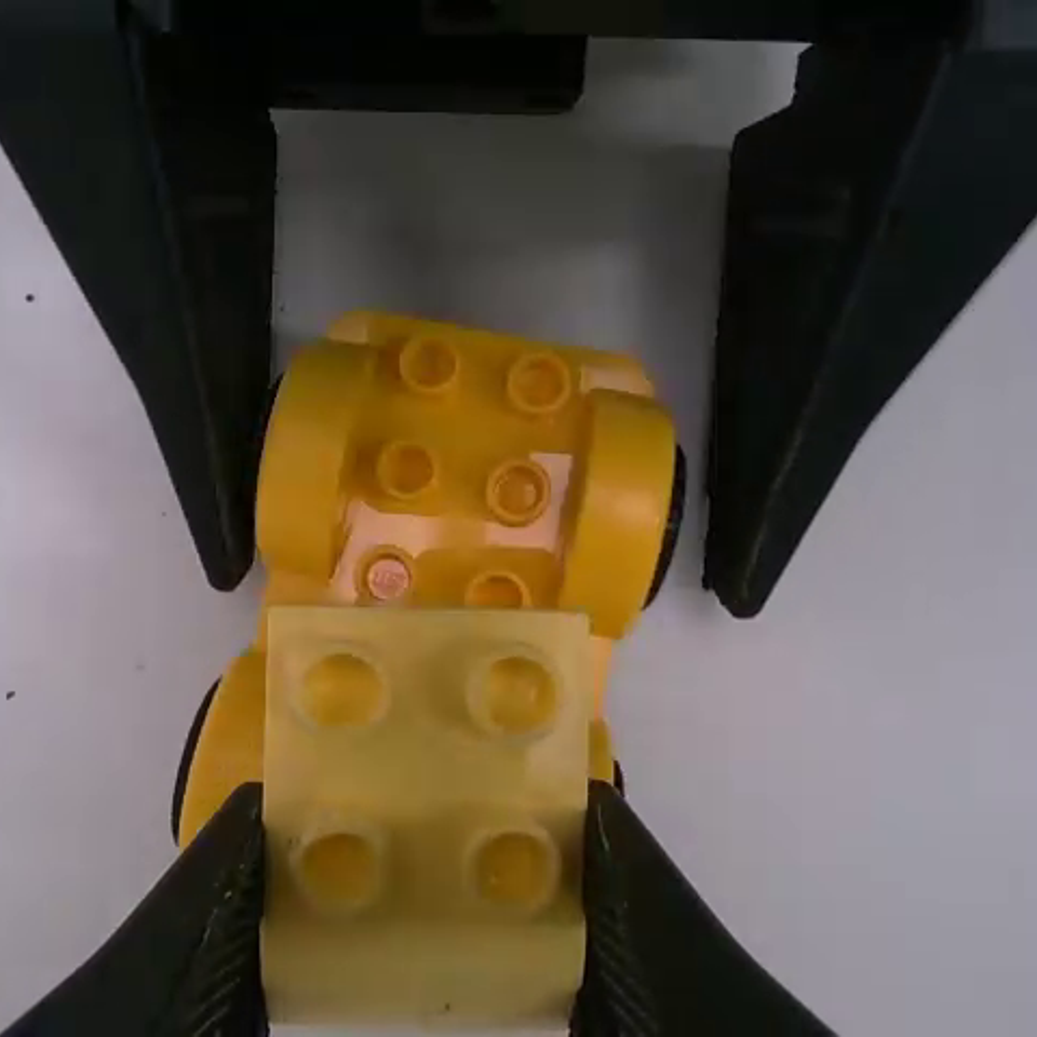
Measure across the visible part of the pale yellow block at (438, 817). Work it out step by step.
Actual size ~ 3.1 cm
Opposite edges: (263, 814), (581, 820)
Size in pixels = sqrt((581 - 263)**2 + (820 - 814)**2) = 318 px
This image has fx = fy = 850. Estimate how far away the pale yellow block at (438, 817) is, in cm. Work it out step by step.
Depth = focal length * actual size / size in pixels = 850 * 3.1 / 318 = 8.3 cm
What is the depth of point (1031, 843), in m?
0.13
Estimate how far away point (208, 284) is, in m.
0.11
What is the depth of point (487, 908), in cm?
8.1
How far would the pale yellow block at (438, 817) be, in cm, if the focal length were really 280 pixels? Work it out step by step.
Depth = focal length * actual size / size in pixels = 280 * 3.1 / 318 = 2.7 cm
